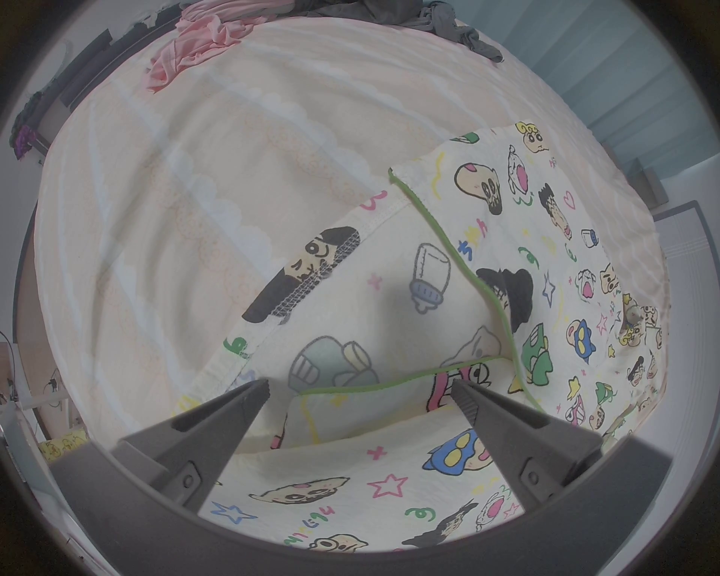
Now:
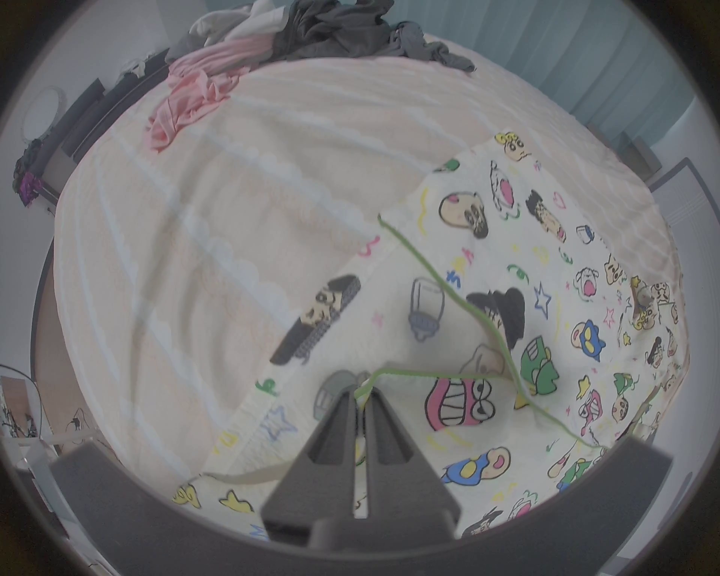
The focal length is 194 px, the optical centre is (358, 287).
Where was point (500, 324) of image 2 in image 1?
[506, 305]
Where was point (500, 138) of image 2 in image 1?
[520, 127]
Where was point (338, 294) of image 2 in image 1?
[332, 246]
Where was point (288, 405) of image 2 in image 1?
[260, 371]
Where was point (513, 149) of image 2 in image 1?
[532, 140]
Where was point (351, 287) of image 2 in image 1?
[348, 241]
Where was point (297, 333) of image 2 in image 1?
[279, 286]
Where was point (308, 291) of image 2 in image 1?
[296, 240]
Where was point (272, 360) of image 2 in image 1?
[245, 316]
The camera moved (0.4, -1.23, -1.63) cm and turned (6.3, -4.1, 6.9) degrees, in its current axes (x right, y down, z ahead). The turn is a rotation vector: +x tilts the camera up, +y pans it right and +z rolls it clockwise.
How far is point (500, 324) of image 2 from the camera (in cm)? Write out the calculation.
In image 1: (506, 305)
Lens distortion: too large to triangulate
Depth by eye ≈ 10.4 cm
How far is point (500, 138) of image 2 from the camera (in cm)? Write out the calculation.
In image 1: (520, 127)
Lens distortion: too large to triangulate
Depth by eye ≈ 16.2 cm
